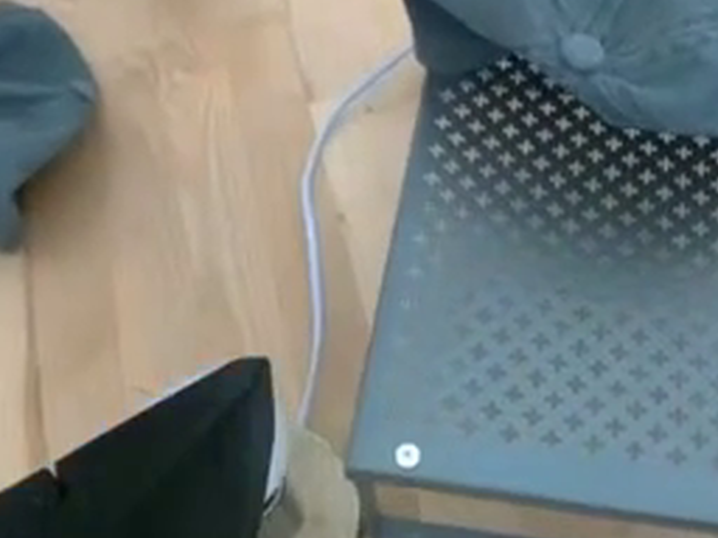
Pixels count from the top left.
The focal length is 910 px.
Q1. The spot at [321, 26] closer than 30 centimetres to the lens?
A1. No

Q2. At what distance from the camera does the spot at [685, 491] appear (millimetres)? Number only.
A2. 329

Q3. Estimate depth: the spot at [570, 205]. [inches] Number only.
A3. 15.5

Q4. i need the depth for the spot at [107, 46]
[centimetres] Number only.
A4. 65.3

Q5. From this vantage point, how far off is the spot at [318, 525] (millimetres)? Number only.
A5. 460

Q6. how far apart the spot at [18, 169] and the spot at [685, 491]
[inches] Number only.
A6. 16.0

